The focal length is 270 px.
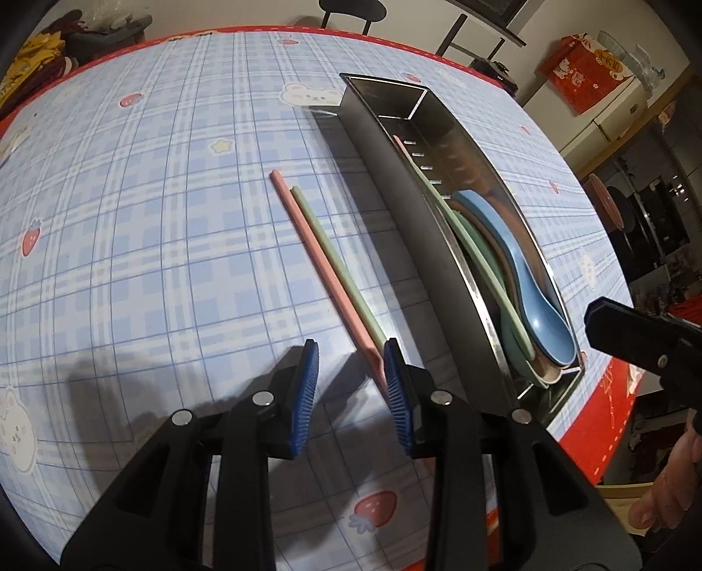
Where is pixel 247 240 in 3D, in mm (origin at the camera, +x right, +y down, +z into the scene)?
(-58, -23, 141)

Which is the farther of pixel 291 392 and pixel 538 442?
pixel 291 392

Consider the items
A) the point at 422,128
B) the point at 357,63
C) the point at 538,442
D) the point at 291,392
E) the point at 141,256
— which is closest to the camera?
the point at 538,442

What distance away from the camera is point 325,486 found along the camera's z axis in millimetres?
106

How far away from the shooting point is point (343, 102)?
0.188m

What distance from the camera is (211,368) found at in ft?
0.367

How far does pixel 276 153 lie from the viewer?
0.558 feet

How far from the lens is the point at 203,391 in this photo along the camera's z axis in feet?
0.349

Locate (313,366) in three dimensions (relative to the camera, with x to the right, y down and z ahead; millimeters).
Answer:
(-16, 35, 109)

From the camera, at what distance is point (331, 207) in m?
0.166

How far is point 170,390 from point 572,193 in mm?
599

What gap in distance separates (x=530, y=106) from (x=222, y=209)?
2.070 meters

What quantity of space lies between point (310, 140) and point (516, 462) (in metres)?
0.219

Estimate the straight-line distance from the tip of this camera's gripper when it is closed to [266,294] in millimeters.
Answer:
52

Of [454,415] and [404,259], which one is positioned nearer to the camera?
[454,415]

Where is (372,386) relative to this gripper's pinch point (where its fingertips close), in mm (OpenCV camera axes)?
(11, 20, 3)

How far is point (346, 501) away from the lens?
0.105 meters

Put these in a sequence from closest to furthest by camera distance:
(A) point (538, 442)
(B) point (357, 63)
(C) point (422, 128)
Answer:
(A) point (538, 442) < (C) point (422, 128) < (B) point (357, 63)

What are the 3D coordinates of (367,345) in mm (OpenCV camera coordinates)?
(8, 33, 138)

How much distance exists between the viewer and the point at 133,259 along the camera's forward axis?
0.114m

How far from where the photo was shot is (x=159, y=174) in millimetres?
136

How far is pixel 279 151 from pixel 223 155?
1.56 inches

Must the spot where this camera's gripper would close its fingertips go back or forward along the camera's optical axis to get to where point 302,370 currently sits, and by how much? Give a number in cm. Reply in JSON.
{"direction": "back", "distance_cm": 3.3}

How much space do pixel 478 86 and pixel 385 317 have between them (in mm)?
547

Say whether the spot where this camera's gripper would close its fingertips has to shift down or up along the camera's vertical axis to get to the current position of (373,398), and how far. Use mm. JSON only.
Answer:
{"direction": "down", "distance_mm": 26}

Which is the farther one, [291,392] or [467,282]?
[467,282]
